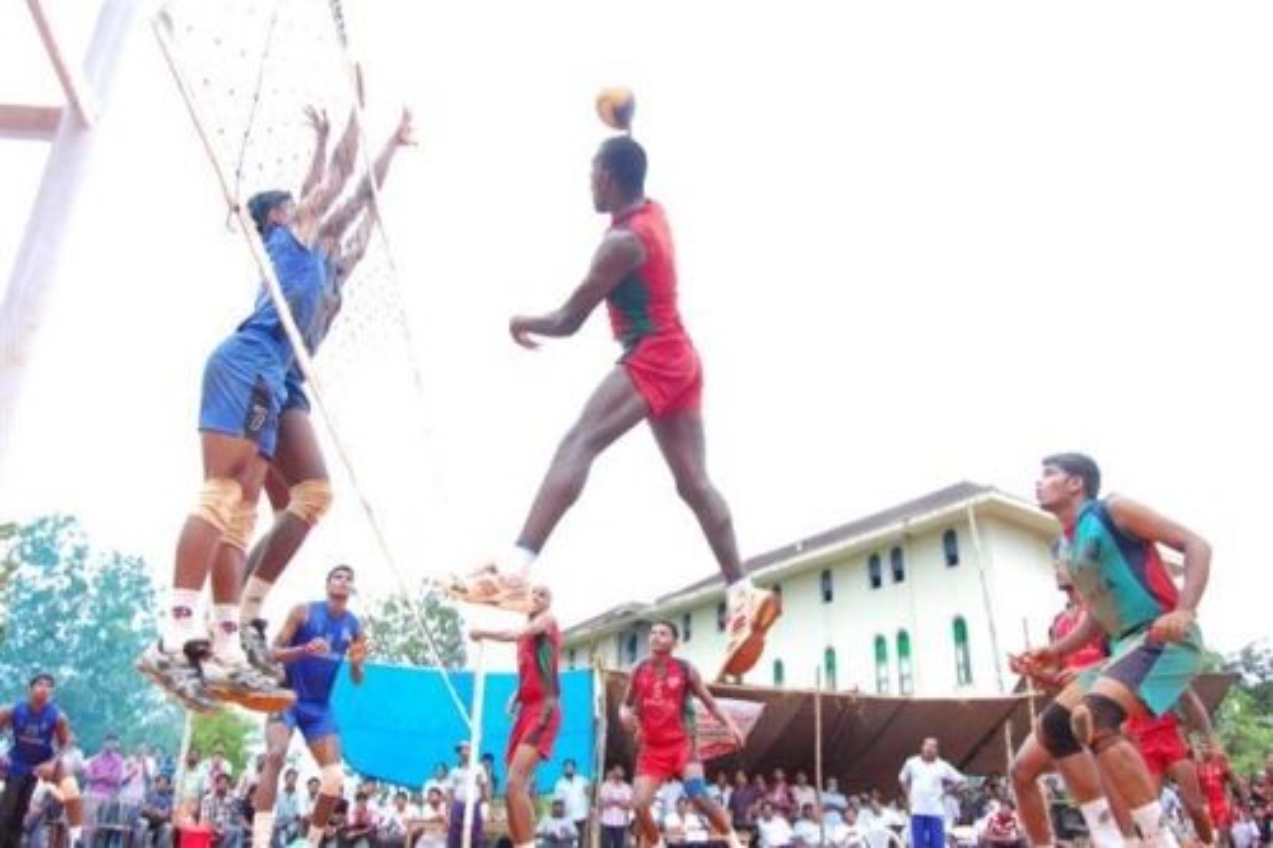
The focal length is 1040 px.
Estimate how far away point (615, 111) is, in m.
4.426
